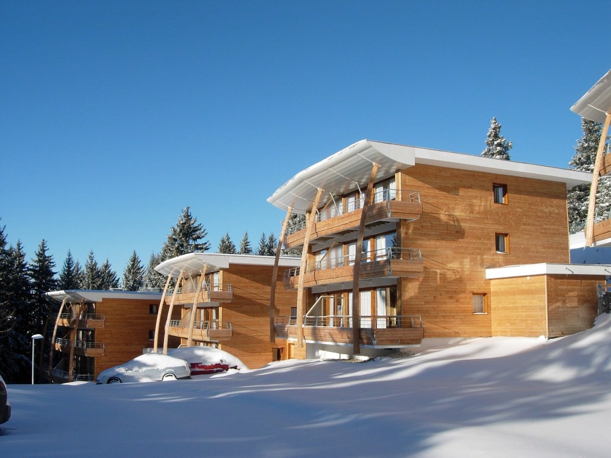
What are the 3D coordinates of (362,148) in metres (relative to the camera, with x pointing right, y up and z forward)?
(2.38, 3.38, 24.16)

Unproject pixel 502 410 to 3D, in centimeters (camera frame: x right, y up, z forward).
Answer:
(373, -344, 1094)

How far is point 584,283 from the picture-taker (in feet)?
79.3

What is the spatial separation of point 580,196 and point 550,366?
1600 inches

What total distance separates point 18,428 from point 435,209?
2082cm

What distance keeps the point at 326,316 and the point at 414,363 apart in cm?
836

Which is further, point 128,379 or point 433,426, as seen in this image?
point 128,379

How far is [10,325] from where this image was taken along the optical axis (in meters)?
47.1

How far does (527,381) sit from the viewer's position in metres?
15.9

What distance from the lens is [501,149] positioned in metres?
55.3

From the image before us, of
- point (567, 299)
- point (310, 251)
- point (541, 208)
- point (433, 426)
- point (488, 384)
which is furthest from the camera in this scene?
point (310, 251)

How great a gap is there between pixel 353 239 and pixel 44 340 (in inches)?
1501

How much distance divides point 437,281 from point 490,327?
11.3 feet

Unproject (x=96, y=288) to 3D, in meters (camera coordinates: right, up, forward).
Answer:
(-26.86, -7.62, 74.31)

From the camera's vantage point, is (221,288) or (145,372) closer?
(145,372)

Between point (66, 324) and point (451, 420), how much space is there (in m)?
50.6

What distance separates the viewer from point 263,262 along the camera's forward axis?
4097 centimetres

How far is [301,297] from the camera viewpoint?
28672 mm

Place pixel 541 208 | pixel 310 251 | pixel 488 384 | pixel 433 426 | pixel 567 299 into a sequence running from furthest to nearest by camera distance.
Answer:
pixel 310 251
pixel 541 208
pixel 567 299
pixel 488 384
pixel 433 426

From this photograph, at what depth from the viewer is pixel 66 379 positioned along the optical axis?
49844 mm

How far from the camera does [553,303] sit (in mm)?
23375

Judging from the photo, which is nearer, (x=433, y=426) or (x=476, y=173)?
(x=433, y=426)

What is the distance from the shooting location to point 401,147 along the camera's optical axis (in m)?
24.8
